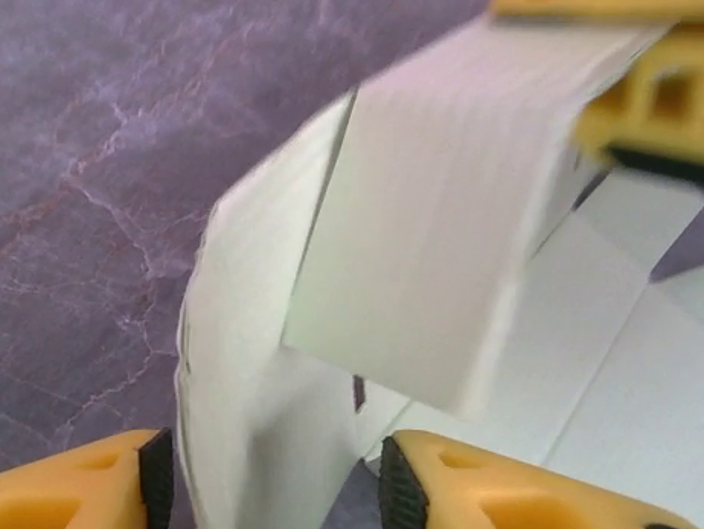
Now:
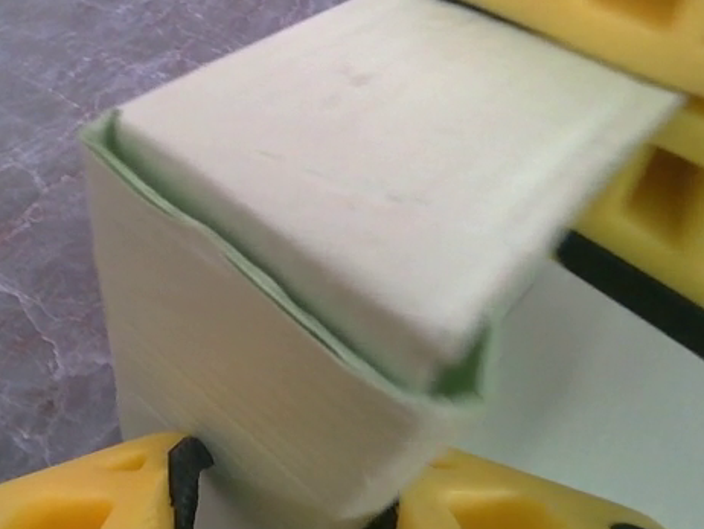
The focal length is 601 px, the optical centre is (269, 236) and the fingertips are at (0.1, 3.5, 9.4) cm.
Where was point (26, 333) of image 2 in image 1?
[120, 240]
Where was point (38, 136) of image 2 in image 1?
[114, 73]
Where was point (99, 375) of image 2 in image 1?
[182, 279]
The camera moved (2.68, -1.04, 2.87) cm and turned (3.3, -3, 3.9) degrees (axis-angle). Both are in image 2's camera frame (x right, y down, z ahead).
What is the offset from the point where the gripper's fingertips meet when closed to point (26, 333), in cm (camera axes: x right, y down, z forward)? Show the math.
Same point in image 1: (120, 240)
Lens distortion: small
Corrected for the turn = (120, 240) rotated by (-3.3, 3, -3.9) degrees = (154, 283)
Parallax in x = 154 - 26 = 128 px
Pixels from centre = 154 - 269 = -115 px
Depth = (focal length * move right - pixels from centre * move ahead) / parallax = (601 * 2.68 - (-115) * 2.87) / 128 = (1610.68 - (-330.05)) / 128 = 1940.73 / 128 = 15.2 cm
Right of the camera = (x - centre x) * depth / focal length = (26 - 269) * 15.2 / 601 = -6.1 cm
Down from the camera = (y - centre y) * depth / focal length = (333 - 236) * 15.2 / 601 = 2.5 cm
Offset = (right, down, depth) - fingertips = (-6.1, 2.5, 15.2) - (0.1, 3.5, 9.4) = (-6.2, -1.0, 5.8) cm
Between the fingers? no
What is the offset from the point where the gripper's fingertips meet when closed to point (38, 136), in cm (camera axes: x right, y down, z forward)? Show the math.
Same point in image 1: (114, 73)
Lens distortion: small
Corrected for the turn = (114, 73) rotated by (-3.3, 3, -3.9) degrees = (140, 121)
Parallax in x = 140 - 38 = 102 px
Pixels from centre = 140 - 269 = -129 px
Depth = (focal length * move right - pixels from centre * move ahead) / parallax = (601 * 2.68 - (-129) * 2.87) / 102 = (1610.68 - (-370.23)) / 102 = 1980.91 / 102 = 19.4 cm
Right of the camera = (x - centre x) * depth / focal length = (38 - 269) * 19.4 / 601 = -7.5 cm
Down from the camera = (y - centre y) * depth / focal length = (136 - 236) * 19.4 / 601 = -3.2 cm
Offset = (right, down, depth) - fingertips = (-7.5, -3.2, 19.4) - (0.1, 3.5, 9.4) = (-7.6, -6.7, 10.0) cm
Between the fingers? no
